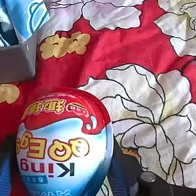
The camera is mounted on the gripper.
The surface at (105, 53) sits 0.15 meters from the camera.
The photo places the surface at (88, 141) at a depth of 0.09 meters.
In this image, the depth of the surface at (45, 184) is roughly 0.08 meters.
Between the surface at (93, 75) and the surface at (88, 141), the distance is 0.06 meters.
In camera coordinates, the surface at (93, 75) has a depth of 0.14 meters.
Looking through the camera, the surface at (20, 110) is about 0.13 meters away.
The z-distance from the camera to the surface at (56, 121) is 0.09 meters.
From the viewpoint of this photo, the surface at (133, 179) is 0.08 meters away.
